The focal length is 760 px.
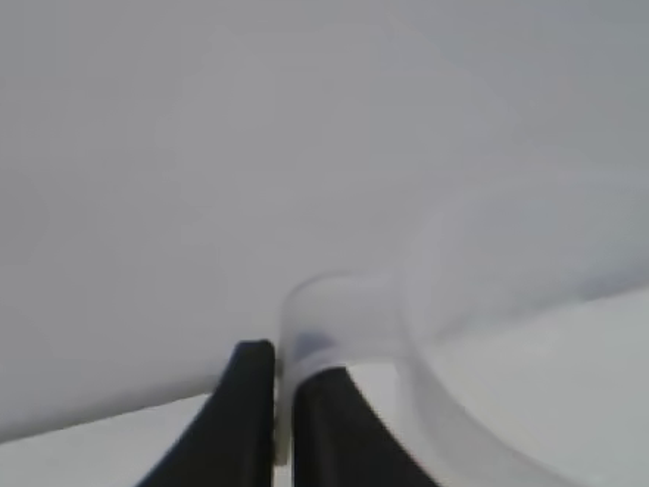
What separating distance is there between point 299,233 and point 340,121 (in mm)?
53

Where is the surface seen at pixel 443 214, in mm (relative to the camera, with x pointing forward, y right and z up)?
(313, 48, 12)

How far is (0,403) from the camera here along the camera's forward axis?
0.356 m

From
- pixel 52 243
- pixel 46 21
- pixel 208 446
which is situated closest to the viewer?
pixel 208 446

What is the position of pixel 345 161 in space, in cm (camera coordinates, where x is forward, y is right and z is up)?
(29.1, 0.8, 3.2)

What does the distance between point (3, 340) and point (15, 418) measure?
0.057 metres

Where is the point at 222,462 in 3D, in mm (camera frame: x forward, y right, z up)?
(85, -11, -24)

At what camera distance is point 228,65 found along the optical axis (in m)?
0.257

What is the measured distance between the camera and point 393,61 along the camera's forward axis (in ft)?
0.874

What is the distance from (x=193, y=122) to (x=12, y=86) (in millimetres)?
62

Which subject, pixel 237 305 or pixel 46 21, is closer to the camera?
pixel 46 21

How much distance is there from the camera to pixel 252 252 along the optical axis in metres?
0.313

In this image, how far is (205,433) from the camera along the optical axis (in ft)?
0.298

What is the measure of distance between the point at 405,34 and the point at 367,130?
0.128 feet

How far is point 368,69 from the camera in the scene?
0.876 feet

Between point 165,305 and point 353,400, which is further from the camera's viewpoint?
point 165,305

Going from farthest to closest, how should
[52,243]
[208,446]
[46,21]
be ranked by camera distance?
[52,243] → [46,21] → [208,446]

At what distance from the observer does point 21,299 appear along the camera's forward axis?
0.312 metres

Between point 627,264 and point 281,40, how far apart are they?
0.181m

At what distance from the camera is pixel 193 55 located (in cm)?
25.2

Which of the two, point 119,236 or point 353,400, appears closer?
point 353,400

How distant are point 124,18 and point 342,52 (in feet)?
0.241

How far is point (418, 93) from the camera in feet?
0.906
